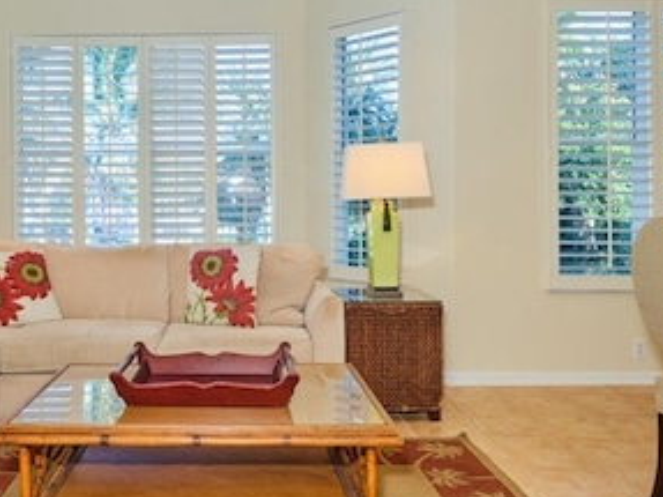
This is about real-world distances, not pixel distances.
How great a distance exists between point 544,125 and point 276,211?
1.86 metres

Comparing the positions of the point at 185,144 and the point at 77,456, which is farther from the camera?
the point at 185,144

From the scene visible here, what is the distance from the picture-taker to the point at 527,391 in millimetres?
4327

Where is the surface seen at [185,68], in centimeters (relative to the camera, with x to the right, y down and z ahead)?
(-106, -130, 503)

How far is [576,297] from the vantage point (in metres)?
4.48

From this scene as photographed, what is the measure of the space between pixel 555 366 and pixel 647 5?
222 cm

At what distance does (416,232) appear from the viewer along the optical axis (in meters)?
4.54

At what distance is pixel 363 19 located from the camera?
15.5 ft

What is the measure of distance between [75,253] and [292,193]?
1741 mm

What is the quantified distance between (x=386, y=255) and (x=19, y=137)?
9.31 ft

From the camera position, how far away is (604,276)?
446cm

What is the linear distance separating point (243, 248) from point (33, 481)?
2.04m

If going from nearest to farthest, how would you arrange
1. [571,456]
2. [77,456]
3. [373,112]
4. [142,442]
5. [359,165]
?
[142,442] → [77,456] → [571,456] → [359,165] → [373,112]

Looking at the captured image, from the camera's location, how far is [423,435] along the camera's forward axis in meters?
3.45

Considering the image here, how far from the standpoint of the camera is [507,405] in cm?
402

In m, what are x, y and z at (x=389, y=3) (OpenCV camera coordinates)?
(0.35, -1.58, 4.61)

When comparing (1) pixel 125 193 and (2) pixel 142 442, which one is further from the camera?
(1) pixel 125 193

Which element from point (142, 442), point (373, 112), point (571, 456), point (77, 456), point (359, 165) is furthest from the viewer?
point (373, 112)

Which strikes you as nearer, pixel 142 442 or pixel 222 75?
pixel 142 442

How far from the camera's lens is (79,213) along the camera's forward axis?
4985 millimetres

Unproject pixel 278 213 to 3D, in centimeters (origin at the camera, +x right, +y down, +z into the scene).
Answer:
(-40, -25, 511)

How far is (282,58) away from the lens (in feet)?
16.6

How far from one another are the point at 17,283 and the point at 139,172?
1.66 m
